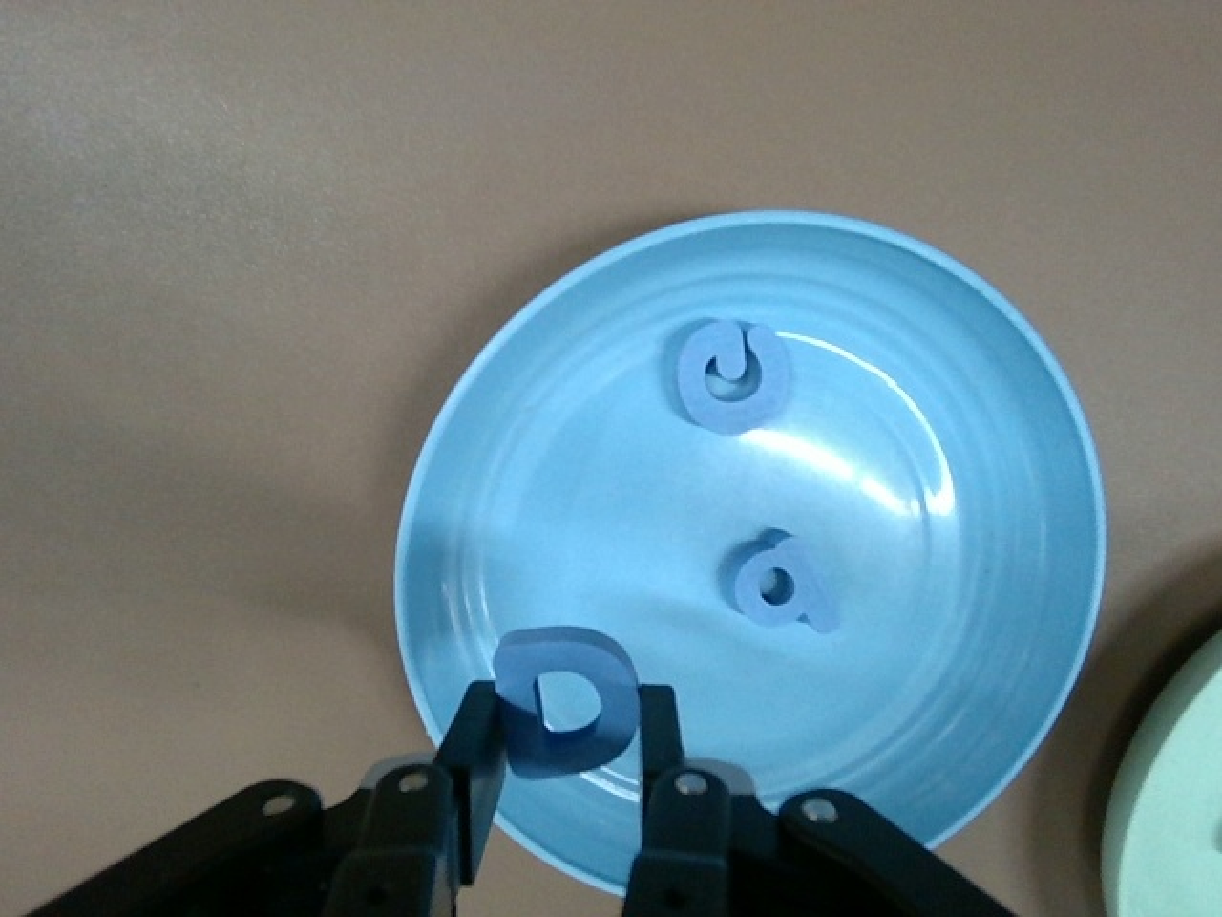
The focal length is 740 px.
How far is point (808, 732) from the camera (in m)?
0.233
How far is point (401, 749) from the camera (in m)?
0.226
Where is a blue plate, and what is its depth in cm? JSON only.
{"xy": [927, 459], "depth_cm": 22.1}
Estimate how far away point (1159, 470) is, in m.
0.238
